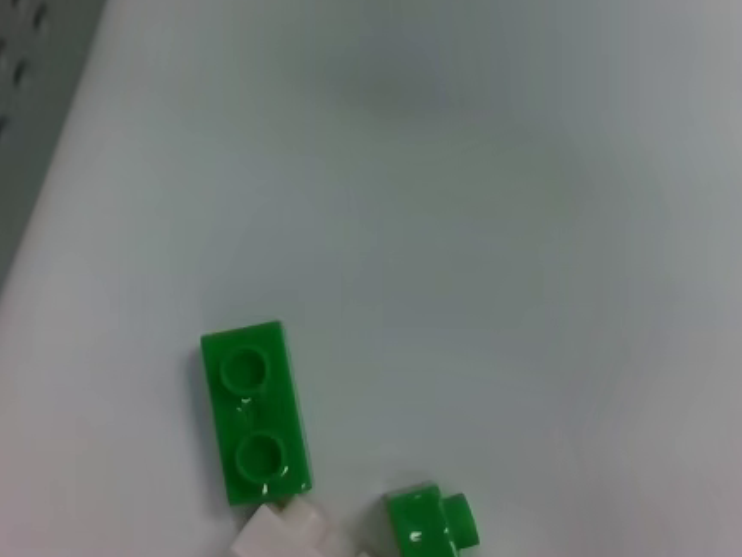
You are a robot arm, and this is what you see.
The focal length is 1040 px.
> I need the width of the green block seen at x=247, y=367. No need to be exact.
16 millimeters
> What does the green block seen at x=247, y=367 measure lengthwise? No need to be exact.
32 millimeters
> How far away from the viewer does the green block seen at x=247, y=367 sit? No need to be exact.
200 millimeters
